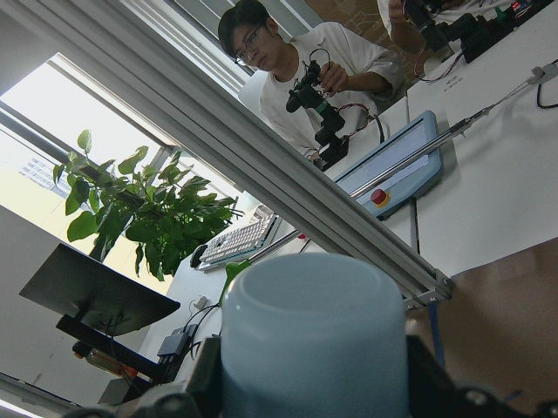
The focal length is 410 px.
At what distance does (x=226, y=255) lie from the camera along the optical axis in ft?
4.23

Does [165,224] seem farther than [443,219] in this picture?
Yes

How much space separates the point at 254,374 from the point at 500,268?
16.49 inches

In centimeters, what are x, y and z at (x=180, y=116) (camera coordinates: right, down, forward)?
(-8.9, -8.3, 36.3)

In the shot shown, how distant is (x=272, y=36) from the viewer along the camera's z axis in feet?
4.46

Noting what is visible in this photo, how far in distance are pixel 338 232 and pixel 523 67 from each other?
57.3 centimetres

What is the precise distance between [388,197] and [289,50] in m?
0.86

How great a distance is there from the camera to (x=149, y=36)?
0.33 m

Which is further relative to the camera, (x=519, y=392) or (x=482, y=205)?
(x=482, y=205)

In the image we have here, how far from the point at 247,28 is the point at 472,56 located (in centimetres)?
71.9

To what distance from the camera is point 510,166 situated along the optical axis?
629mm

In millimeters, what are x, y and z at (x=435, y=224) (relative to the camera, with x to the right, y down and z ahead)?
(260, 26, 683)

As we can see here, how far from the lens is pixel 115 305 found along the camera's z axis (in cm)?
105.1

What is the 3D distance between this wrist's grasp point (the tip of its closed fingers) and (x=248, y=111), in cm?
26.1

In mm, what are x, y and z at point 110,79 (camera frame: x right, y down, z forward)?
(-147, -112, 350)

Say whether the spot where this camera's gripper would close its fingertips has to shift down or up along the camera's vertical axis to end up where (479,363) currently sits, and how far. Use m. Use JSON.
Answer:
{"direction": "down", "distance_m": 0.097}

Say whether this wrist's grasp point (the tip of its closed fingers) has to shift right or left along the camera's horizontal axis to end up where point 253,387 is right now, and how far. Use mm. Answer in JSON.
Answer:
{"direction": "left", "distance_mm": 19}

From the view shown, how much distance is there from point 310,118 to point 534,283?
108.7 centimetres

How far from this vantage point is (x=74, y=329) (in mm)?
1066

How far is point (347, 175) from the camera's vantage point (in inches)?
38.58

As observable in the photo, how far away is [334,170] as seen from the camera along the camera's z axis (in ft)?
3.65

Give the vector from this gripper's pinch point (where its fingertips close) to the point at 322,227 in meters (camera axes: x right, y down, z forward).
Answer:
(0.032, -0.038, 0.268)

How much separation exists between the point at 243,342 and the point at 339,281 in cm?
3.5

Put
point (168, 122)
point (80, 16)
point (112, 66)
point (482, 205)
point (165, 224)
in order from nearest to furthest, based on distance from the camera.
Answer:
1. point (80, 16)
2. point (112, 66)
3. point (168, 122)
4. point (482, 205)
5. point (165, 224)

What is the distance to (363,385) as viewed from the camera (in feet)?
0.35

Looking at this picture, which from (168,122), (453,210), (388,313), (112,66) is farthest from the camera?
(453,210)

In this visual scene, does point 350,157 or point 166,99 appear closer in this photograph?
point 166,99
